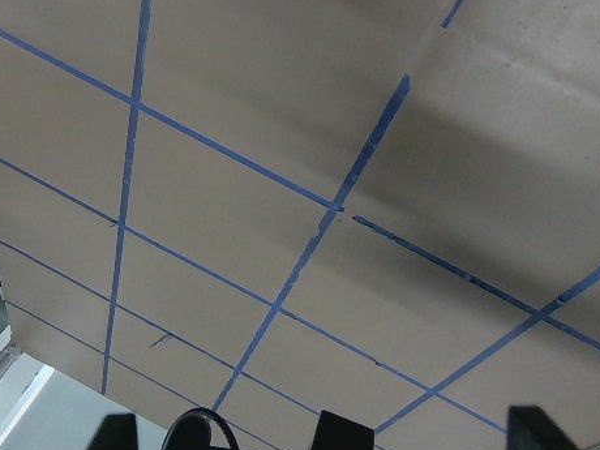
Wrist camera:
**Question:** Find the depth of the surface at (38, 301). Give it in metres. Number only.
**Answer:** 1.143

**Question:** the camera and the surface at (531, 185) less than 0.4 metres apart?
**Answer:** No

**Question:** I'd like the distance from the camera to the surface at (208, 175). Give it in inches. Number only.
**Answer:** 26.6

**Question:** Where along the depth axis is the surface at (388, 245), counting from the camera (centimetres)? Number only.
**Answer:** 64.8

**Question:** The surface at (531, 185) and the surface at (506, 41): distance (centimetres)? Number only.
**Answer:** 14.0

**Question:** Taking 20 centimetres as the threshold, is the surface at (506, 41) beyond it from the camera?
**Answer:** Yes

